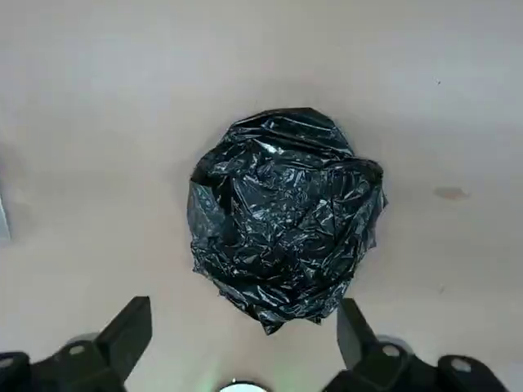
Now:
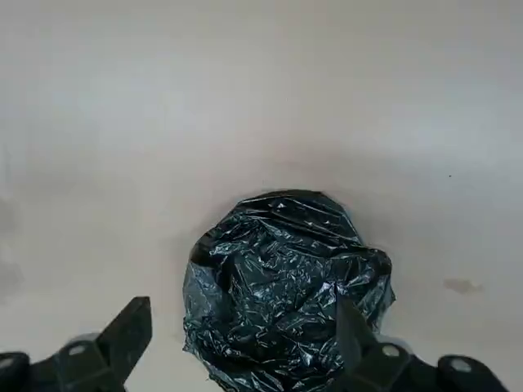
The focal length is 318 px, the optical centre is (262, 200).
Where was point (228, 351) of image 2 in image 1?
[235, 271]
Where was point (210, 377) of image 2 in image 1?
[220, 294]
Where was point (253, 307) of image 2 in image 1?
[255, 228]
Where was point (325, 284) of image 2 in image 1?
[322, 201]
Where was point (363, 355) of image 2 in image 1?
on the gripper
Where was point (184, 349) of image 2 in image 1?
[193, 270]
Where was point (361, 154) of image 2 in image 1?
[349, 67]
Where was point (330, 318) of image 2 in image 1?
[329, 233]
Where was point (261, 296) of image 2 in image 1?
[261, 217]
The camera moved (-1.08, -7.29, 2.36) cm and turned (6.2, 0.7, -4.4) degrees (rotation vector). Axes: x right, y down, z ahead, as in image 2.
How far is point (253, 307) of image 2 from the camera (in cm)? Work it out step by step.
In image 1: (255, 228)
Lens distortion: small
With the camera's turn undone = (255, 228) rotated by (-6.2, -0.7, 4.4) degrees = (247, 262)
Shift in y = 262 - 307 = -45 px
Pixels from centre = 262 - 200 = 62 px
Depth = (focal length * move down - pixels from centre * move ahead) / shift = (318 * (-7.29) - 62 * 2.36) / (-45) = (-2318.22 - 146.32) / (-45) = -2464.54 / (-45) = 54.8 cm
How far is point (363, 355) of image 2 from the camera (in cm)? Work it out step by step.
In image 1: it moves with the camera, so can't triangulate
Estimated depth: about 10.4 cm
